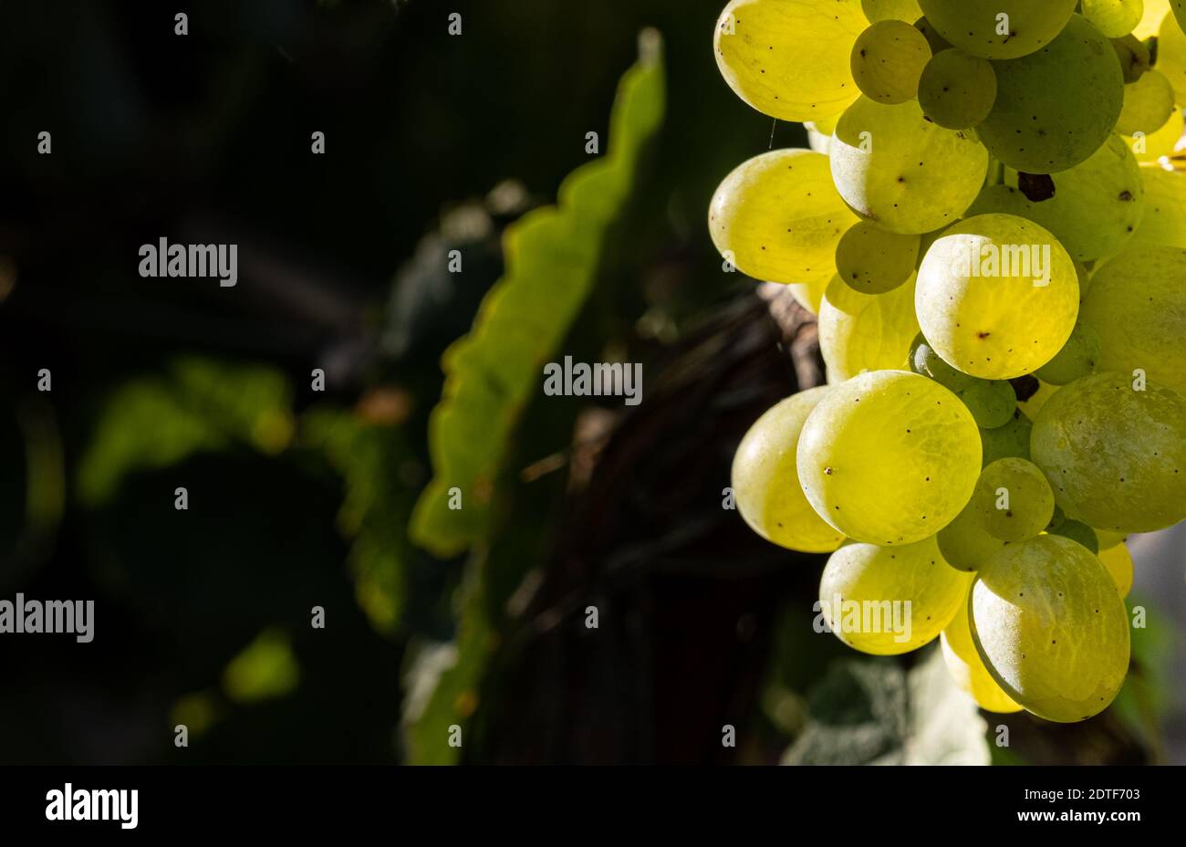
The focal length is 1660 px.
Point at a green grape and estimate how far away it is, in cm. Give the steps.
Pixel: (1051, 628)
Endpoints: (1013, 545), (1091, 716)
Span in pixels = √((1091 - 1013)² + (716 - 545)²) = 188 px
True span ≈ 1.7 cm
Depth = focal length × true span / span in pixels = 1660 × 1.7 / 188 = 15.0 cm
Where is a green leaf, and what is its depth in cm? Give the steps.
Pixel: (528, 317)
Endpoints: (421, 545), (656, 36)
Span in pixels = √((656 - 421)² + (545 - 36)²) = 561 px
True span ≈ 7.4 cm
Depth = focal length × true span / span in pixels = 1660 × 7.4 / 561 = 21.9 cm
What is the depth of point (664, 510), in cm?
22.2
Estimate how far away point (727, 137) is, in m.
0.247
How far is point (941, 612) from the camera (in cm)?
16.3
